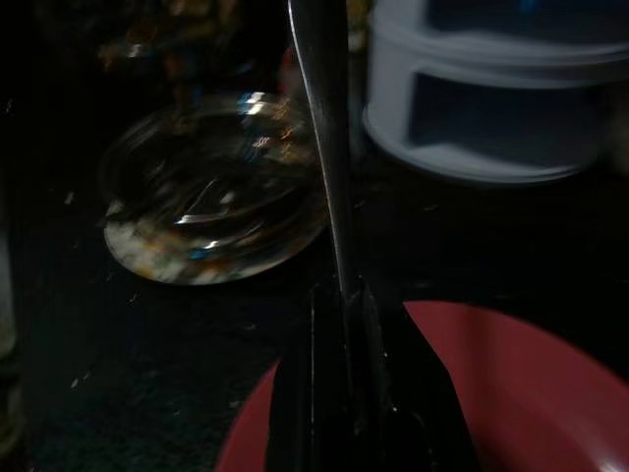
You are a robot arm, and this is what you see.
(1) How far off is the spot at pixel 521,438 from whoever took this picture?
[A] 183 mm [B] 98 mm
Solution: [A] 183 mm
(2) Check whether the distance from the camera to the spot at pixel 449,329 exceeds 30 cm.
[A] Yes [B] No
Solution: [B] No
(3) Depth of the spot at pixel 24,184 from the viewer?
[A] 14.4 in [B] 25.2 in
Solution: [A] 14.4 in
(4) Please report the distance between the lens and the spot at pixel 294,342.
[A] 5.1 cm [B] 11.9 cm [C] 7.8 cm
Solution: [C] 7.8 cm
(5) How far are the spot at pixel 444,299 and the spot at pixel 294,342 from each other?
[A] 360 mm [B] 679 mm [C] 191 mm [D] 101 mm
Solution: [C] 191 mm
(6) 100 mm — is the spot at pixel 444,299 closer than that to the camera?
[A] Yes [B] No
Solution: [B] No
